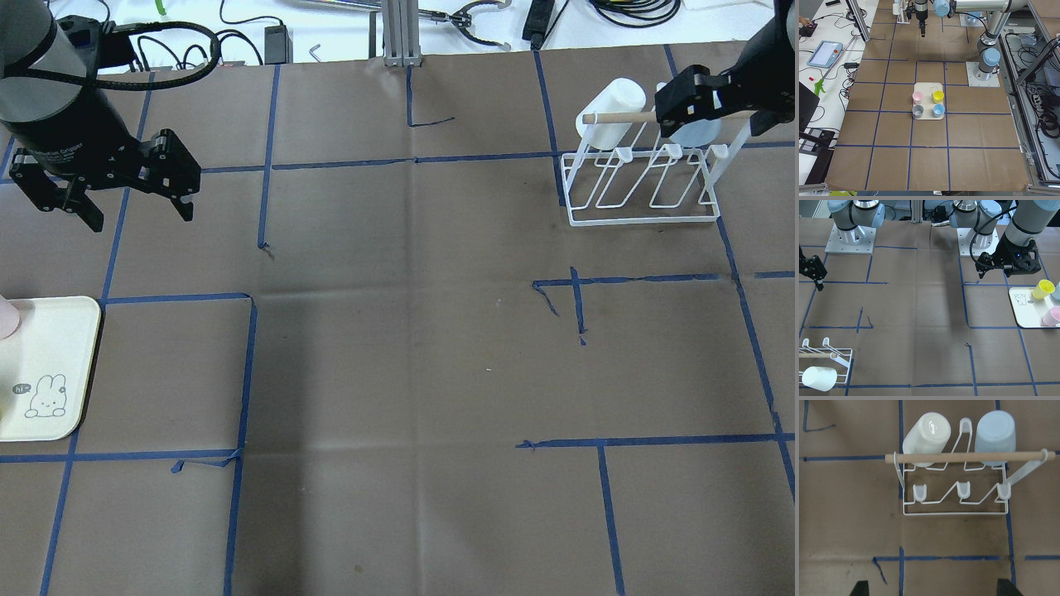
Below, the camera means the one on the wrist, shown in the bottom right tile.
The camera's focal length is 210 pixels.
the pale blue cup @ (995, 436) left-right relation to gripper: right
fingertips to the white cup @ (927, 434): 24.9 centimetres
lens-to-pale blue cup @ (995, 436) distance: 34.6 centimetres
